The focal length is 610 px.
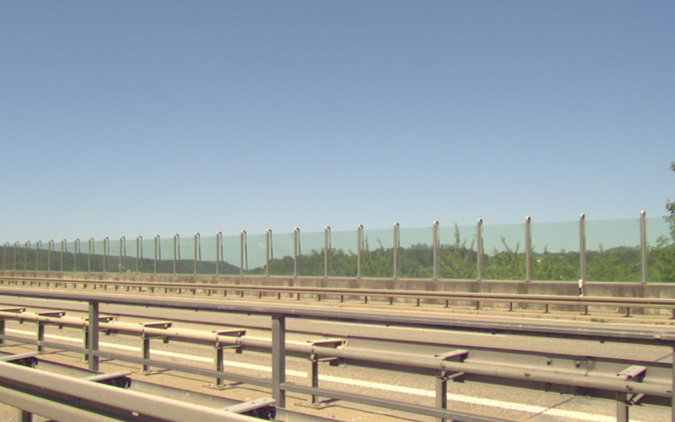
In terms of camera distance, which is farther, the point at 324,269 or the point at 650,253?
the point at 324,269

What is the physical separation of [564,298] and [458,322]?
15.7 feet

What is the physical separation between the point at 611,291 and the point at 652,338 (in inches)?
303

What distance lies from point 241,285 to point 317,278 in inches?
203

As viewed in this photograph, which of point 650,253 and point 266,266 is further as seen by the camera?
point 266,266

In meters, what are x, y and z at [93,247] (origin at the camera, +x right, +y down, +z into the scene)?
(-17.88, 2.58, 43.37)

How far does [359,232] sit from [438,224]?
3.97 meters

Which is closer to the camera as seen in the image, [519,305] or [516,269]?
[519,305]

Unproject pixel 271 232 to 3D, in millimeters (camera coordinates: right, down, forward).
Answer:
(-3651, 1152, 32728)

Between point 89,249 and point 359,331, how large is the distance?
111ft

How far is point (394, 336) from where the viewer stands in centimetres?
1369

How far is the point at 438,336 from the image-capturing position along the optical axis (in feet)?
46.2

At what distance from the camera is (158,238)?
3867 cm

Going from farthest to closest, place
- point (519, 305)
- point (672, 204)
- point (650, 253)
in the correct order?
point (672, 204) → point (519, 305) → point (650, 253)

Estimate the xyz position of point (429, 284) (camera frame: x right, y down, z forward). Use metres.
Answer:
(3.93, 3.10, 26.45)

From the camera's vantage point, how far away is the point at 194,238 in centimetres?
3604

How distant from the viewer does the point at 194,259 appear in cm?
3593

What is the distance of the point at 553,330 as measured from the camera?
16.9m

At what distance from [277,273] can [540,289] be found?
542 inches

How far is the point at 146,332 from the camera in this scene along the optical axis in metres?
7.16

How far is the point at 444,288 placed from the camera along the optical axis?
26.0 m

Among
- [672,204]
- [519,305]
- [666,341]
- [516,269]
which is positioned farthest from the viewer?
[516,269]

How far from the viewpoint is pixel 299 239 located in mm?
31608
